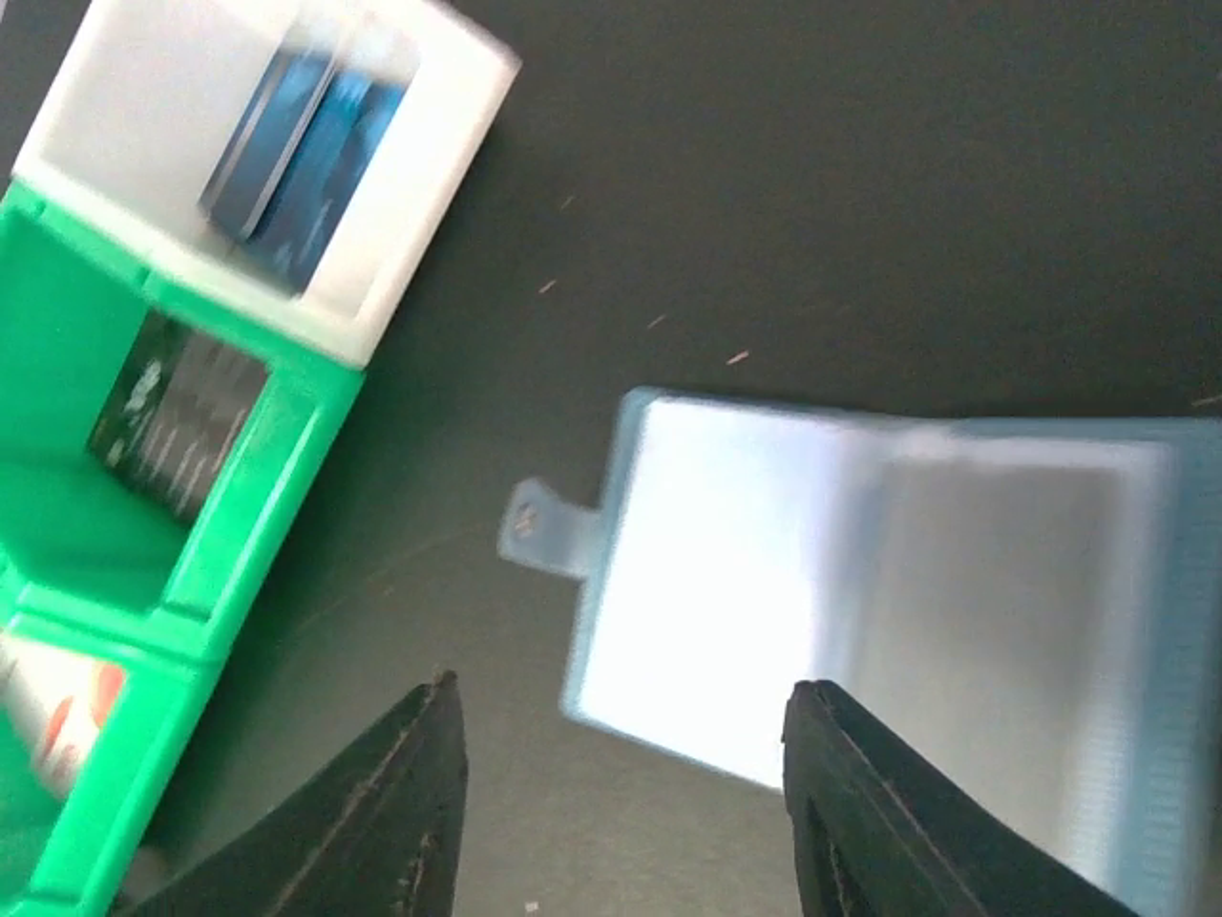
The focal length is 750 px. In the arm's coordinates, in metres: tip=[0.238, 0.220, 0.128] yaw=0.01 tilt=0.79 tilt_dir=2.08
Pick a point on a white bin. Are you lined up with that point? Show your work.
White bin: pixel (149, 94)
Where the gripper would land if lowered straight down: (822, 673)
Error right in the picture: about -0.268 m
Error up in the picture: about 0.246 m
Picture right, in the arm's axes = (cos(yaw), sin(yaw)) = (cos(0.01), sin(0.01)) = (1.000, 0.010)
Picture up, in the arm's axes = (-sin(yaw), cos(yaw)) = (-0.010, 1.000)
Move = error right * picture right + error up * picture up = -0.268 * (1.000, 0.010) + 0.246 * (-0.010, 1.000) = (-0.270, 0.243) m
Goal = tip + move = (0.238, 0.220) + (-0.270, 0.243) = (-0.032, 0.463) m
Distance to move = sqrt((-0.270)^2 + 0.243^2) = 0.363 m
Lined up (within 0.02 m)? 0.363 >= 0.02, so no
